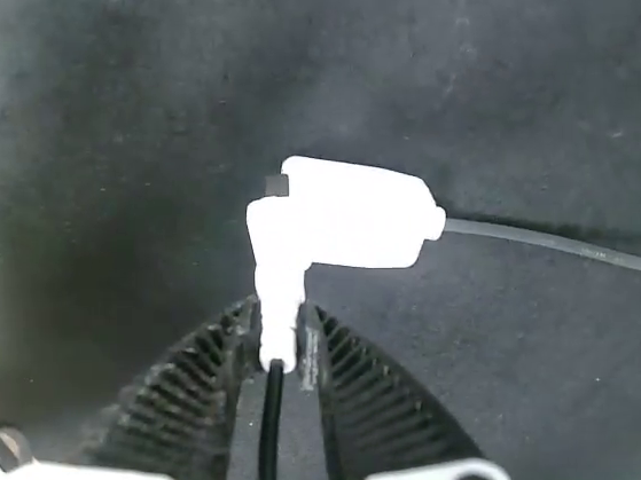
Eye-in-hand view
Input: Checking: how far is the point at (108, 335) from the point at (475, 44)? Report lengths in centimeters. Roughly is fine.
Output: 18 cm.
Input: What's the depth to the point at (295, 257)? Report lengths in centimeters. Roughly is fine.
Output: 13 cm.
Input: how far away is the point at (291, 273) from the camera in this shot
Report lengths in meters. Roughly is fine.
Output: 0.13 m.
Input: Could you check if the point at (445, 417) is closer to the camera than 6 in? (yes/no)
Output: Yes.
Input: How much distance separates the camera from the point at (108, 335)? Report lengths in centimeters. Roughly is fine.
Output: 21 cm.
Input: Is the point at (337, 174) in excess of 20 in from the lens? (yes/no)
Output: No.
